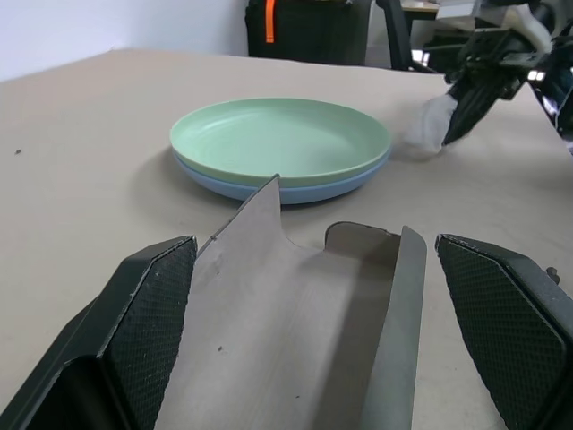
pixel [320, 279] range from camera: 0.206m
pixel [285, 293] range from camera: 0.198m
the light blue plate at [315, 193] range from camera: 0.255m
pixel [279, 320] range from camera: 0.183m
